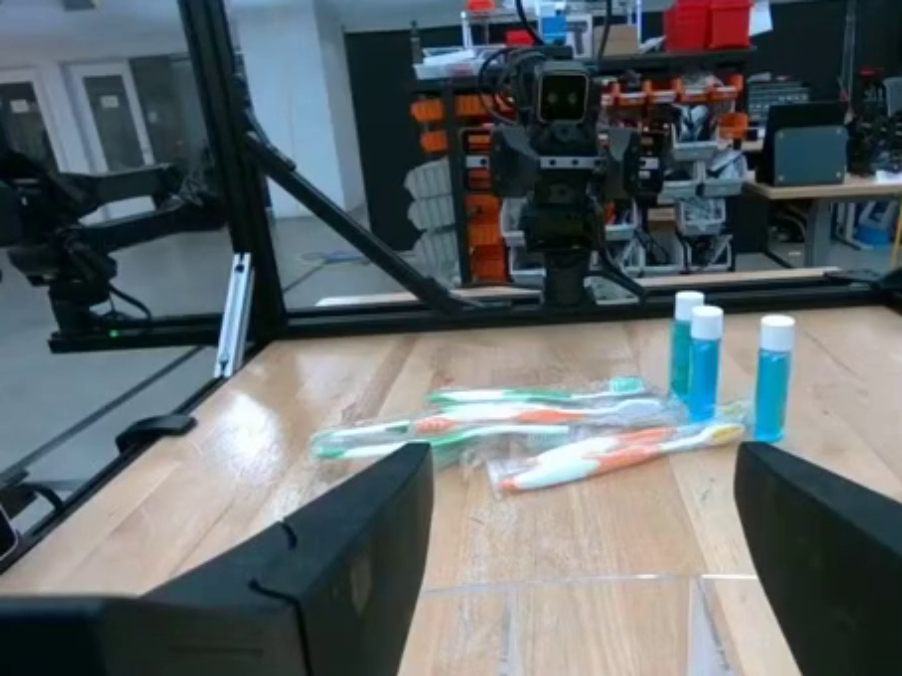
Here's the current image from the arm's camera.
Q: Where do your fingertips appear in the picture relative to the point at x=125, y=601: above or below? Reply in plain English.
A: The fingertips appear above the point at x=125, y=601 in the picture.
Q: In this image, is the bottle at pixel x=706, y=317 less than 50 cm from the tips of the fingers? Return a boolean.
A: true
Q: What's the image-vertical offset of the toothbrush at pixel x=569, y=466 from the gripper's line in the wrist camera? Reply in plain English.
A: The vertical component of the toothbrush at pixel x=569, y=466's offset from the gripper axis, in the wrist image, is 17.1 cm down.
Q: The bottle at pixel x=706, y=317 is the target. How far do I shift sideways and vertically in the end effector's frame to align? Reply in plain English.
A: Aligning the claw with the bottle at pixel x=706, y=317 in the gripper's own frame takes 12.2 cm right and 8.1 cm down.
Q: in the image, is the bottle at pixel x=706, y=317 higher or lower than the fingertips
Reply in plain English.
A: The bottle at pixel x=706, y=317 is higher in the image.
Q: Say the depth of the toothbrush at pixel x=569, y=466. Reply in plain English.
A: From where the picture was taken, the toothbrush at pixel x=569, y=466 is about 44.3 cm away.
